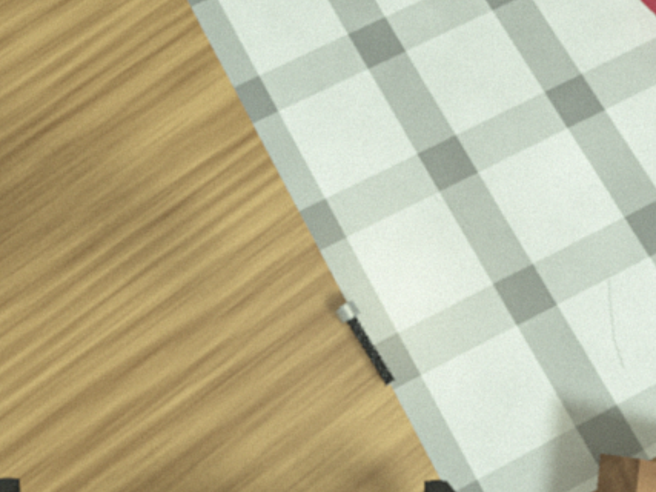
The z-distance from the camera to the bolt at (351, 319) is 24 centimeters.
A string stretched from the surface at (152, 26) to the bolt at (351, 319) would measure 13 centimeters.
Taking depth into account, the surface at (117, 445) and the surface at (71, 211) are 8 centimeters apart.
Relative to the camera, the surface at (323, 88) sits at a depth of 27 centimeters.
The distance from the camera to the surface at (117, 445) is 23 centimeters.
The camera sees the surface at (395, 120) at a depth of 27 centimeters.
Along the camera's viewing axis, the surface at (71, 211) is 25 centimeters out.
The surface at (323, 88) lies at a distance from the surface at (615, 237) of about 12 centimeters.
